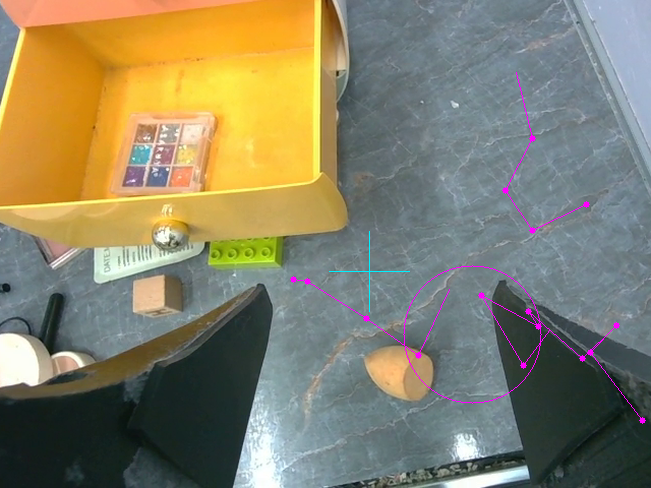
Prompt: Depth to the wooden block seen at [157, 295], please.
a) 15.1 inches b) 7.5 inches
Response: a)

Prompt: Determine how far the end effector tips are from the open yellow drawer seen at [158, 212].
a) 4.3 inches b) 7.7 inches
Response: b)

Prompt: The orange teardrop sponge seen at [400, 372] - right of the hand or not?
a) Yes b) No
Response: a)

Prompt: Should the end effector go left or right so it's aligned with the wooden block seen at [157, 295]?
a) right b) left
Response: b)

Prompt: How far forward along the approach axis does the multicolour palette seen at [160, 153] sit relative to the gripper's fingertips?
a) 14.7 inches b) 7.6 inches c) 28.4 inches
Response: b)

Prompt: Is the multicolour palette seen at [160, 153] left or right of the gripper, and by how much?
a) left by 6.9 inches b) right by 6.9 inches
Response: a)

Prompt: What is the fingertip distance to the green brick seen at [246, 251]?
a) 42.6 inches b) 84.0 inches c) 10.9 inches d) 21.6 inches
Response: c)

